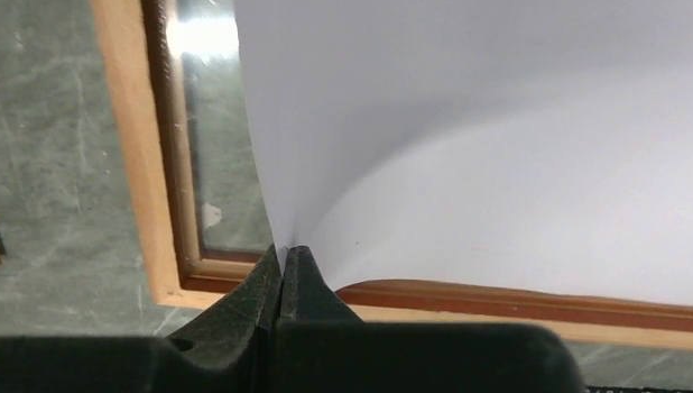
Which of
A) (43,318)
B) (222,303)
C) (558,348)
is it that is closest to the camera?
(558,348)

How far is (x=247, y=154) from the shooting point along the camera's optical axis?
18.7 cm

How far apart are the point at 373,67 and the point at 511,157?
6.4 centimetres

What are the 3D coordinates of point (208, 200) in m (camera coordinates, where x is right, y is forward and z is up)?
(-0.059, 0.202, -0.002)

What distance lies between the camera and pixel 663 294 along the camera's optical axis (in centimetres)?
23.5

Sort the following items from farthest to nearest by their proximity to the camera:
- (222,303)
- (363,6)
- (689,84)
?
1. (689,84)
2. (363,6)
3. (222,303)

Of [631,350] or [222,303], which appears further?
[631,350]

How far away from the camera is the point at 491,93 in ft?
0.556

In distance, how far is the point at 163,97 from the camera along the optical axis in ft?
0.529

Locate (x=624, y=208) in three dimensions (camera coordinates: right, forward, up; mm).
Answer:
(111, 203, -5)

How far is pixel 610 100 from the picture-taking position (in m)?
0.173

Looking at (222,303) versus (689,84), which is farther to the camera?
(689,84)

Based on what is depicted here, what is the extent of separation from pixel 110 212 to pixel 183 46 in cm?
9.0

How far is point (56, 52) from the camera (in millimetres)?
157

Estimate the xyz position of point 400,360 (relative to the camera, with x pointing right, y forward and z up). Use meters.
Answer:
(0.004, 0.033, -0.011)

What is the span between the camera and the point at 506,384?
1.26 inches

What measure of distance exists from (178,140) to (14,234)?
10.5 centimetres

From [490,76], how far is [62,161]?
0.544 ft

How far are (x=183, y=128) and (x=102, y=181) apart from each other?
4.9 cm

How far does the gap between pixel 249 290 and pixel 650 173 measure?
0.166 metres

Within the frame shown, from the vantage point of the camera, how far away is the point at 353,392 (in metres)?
0.031

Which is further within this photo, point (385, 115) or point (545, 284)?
point (545, 284)

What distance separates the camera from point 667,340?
24.0 cm
